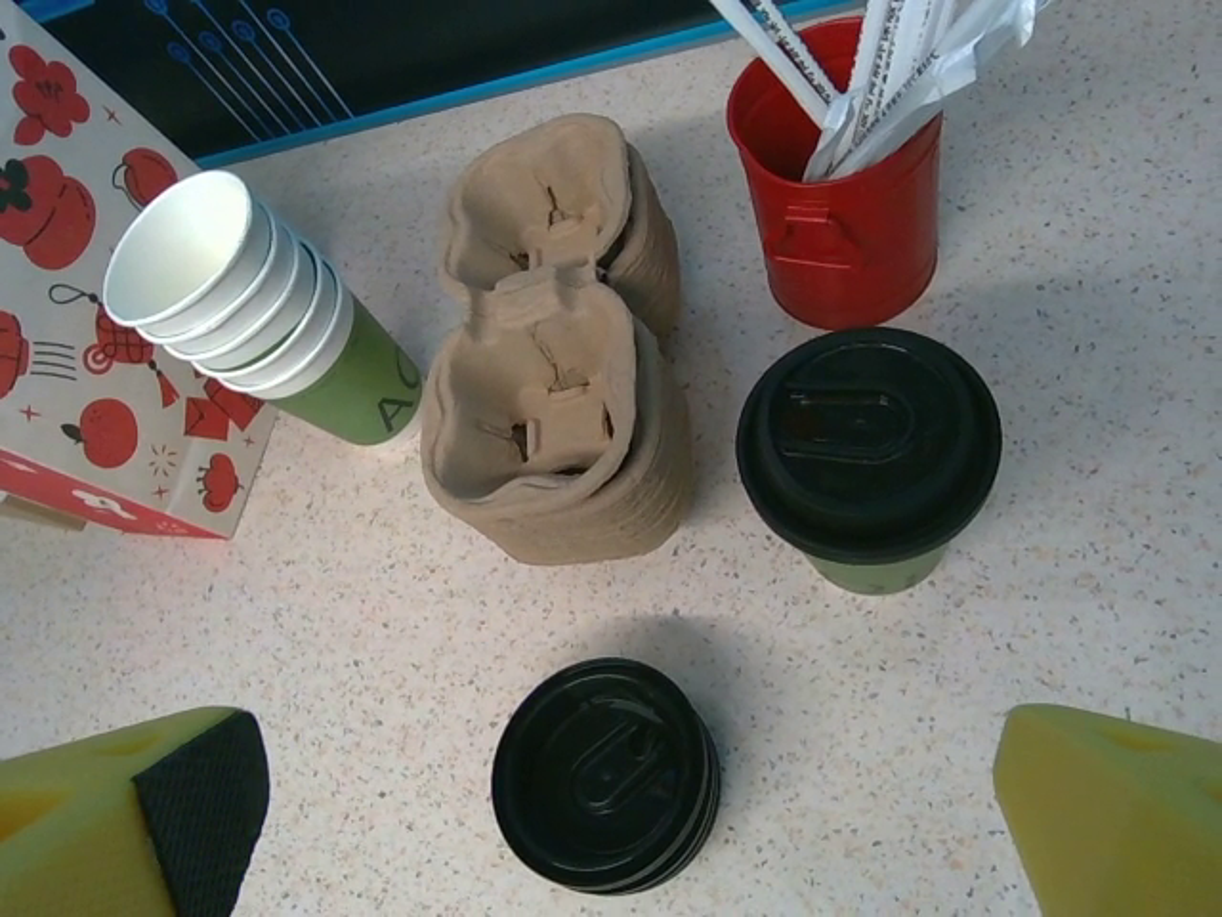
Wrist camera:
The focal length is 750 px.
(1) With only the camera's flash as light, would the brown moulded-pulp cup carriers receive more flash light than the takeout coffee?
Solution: no
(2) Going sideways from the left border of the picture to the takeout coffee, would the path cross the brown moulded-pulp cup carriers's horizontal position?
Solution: yes
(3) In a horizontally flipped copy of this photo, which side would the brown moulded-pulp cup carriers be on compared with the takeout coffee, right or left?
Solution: right
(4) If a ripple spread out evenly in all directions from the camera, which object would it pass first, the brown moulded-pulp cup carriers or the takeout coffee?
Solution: the takeout coffee
